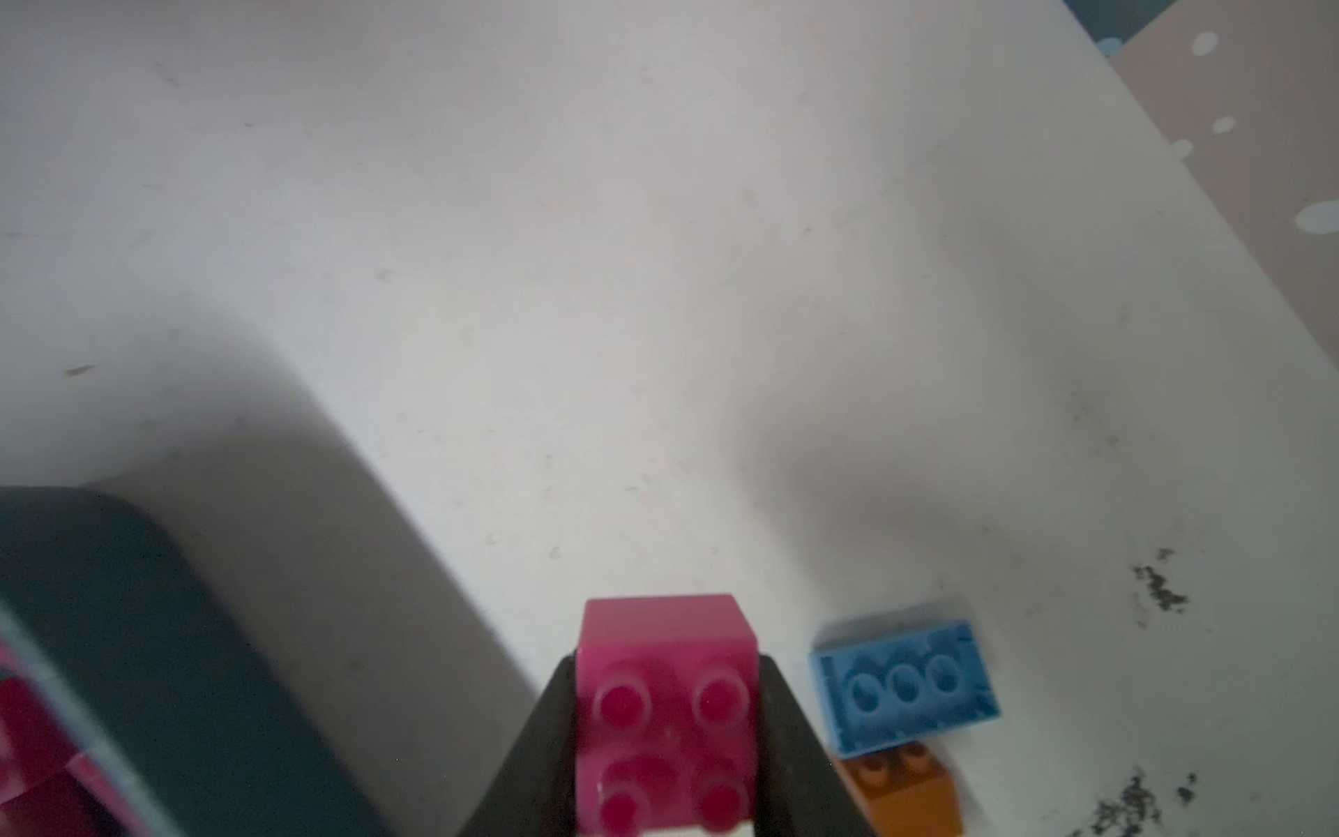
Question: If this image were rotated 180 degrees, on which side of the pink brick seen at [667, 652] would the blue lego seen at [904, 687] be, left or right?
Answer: left

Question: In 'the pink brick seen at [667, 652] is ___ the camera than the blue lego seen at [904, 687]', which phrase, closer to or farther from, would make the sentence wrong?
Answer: farther from

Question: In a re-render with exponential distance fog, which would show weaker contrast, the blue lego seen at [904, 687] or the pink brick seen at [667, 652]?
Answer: the blue lego

